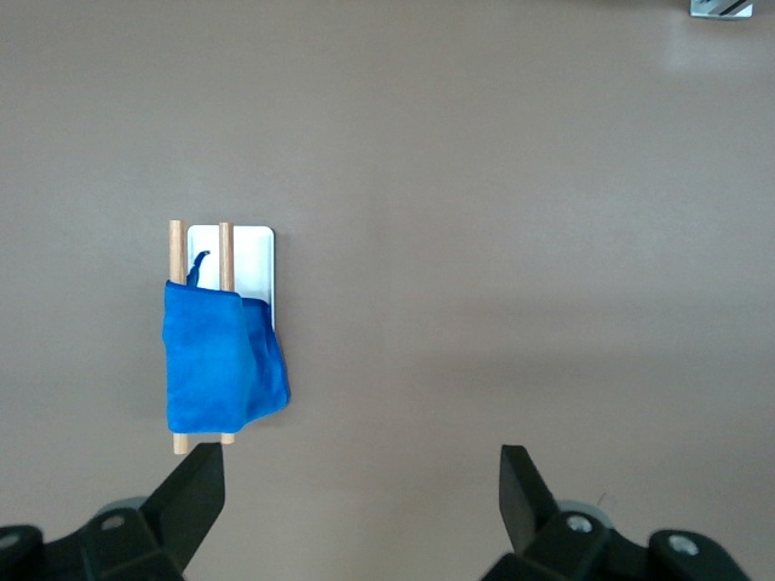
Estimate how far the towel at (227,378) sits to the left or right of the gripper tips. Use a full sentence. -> With respect to the gripper tips, the lateral displacement of the towel is 16.5 centimeters left.
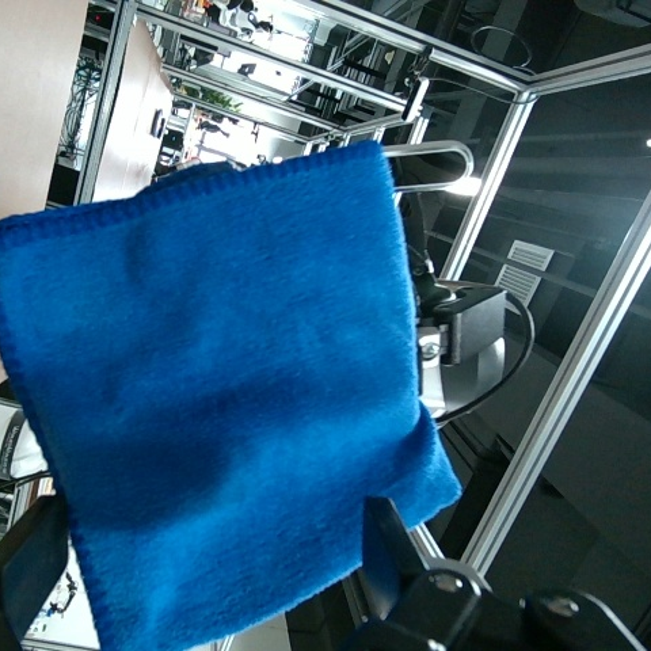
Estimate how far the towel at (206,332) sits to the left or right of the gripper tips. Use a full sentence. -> With respect to the gripper tips, the lateral displacement of the towel is 0.3 centimeters left.
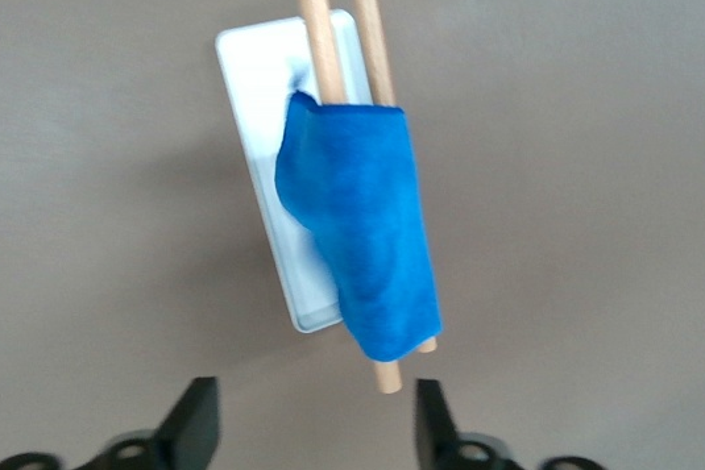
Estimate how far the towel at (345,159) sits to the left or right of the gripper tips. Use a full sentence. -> With respect to the gripper tips, the lateral displacement of the towel is 0.9 centimeters right.
